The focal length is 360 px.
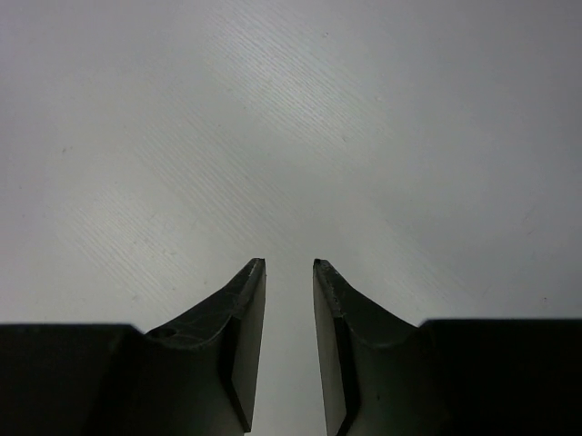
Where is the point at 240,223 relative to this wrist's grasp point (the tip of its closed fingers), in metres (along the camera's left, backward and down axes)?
(0.038, -0.137, -0.015)

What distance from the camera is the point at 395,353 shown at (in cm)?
4.2

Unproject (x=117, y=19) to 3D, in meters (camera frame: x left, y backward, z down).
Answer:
(0.148, -0.307, -0.171)

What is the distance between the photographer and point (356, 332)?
0.071m

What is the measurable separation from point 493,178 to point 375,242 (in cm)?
9.7

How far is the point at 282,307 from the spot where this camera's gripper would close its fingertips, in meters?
0.139

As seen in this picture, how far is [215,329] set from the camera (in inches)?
2.99

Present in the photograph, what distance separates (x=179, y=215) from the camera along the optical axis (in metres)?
0.293

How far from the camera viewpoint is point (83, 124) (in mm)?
309

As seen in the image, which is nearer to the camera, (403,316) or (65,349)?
(65,349)

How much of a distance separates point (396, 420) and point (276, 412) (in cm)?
26.7

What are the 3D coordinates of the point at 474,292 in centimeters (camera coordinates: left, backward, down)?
(-13.6, -25.8, 5.5)

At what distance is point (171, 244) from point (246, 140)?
105 mm

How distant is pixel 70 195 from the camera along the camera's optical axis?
0.309 metres

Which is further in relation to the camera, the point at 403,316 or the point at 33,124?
the point at 33,124

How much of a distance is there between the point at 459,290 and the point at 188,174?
0.745ft

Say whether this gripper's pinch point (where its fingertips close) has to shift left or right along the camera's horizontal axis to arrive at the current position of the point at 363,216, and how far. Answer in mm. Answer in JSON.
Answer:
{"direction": "right", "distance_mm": 57}

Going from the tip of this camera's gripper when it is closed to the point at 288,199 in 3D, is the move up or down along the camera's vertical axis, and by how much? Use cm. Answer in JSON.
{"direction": "up", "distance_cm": 3.4}

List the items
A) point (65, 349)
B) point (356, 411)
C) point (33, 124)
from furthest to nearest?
point (33, 124)
point (356, 411)
point (65, 349)

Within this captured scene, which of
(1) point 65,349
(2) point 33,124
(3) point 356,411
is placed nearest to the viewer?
(1) point 65,349

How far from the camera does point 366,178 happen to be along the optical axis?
0.893 ft

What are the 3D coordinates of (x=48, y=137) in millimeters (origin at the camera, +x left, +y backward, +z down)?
(212, -314, -70)

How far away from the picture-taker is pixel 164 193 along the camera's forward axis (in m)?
0.296

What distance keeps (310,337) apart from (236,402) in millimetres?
205

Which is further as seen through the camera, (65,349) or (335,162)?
(335,162)

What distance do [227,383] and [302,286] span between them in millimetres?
209

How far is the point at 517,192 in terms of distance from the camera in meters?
0.256
